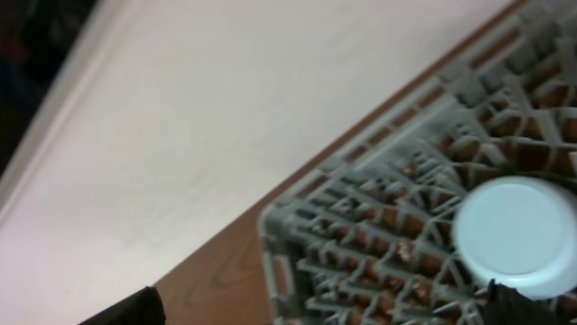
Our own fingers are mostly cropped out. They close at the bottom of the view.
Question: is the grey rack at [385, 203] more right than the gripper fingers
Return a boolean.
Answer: True

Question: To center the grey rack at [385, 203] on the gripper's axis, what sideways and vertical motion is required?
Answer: Right: 9.4 cm and down: 14.8 cm.

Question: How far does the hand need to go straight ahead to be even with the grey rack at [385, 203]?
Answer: 36.3 cm.

